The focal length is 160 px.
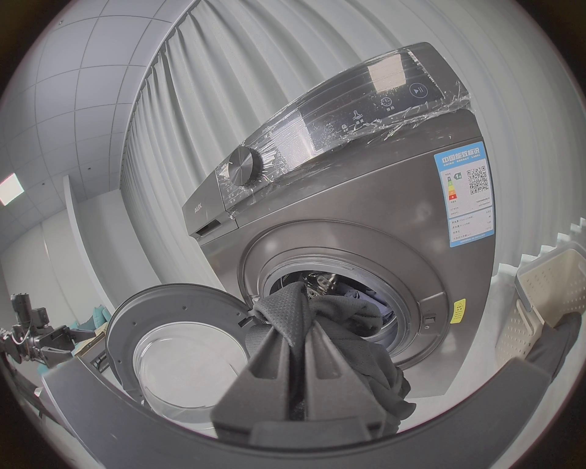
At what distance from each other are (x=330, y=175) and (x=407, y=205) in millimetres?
95

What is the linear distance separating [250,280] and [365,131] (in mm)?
362

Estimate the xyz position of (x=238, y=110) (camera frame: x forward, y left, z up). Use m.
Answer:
(0.726, 0.312, 0.694)

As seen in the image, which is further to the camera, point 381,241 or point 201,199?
point 201,199

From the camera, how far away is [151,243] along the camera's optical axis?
7.203 feet

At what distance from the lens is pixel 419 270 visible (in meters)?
0.177

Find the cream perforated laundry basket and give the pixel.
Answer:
(548, 287)

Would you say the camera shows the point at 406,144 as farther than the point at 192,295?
No

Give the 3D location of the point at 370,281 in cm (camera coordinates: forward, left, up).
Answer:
(21.8, -11.4, -7.2)

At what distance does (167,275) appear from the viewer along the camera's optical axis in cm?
228.7

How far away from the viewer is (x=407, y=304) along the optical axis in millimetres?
205

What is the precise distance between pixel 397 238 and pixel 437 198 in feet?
0.219

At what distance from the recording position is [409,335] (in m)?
0.219

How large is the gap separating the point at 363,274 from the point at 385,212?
0.324ft

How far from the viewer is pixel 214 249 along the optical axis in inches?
14.62

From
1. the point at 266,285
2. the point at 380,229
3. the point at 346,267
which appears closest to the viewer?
the point at 380,229

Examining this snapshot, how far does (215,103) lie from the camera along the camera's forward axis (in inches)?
30.62

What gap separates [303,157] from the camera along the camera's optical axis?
0.583 ft

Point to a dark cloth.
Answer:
[552, 348]
